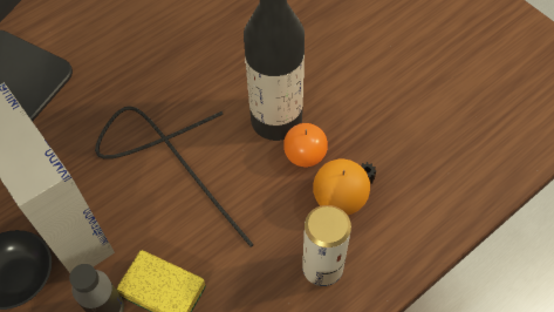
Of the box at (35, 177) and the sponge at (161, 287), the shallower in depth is the box.
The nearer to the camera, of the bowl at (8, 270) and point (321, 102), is the bowl at (8, 270).
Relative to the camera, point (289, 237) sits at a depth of 35.6 inches.
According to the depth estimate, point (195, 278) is 33.4 inches from the camera.
